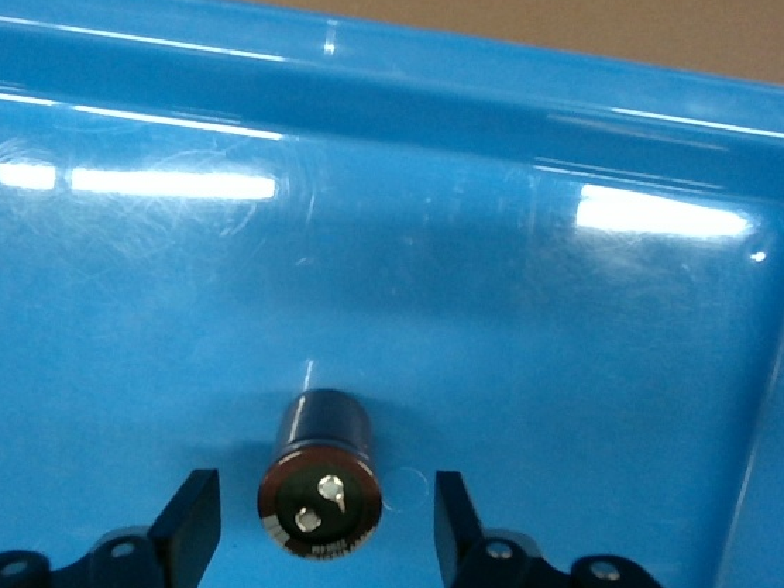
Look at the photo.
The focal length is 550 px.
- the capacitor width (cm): 2.7
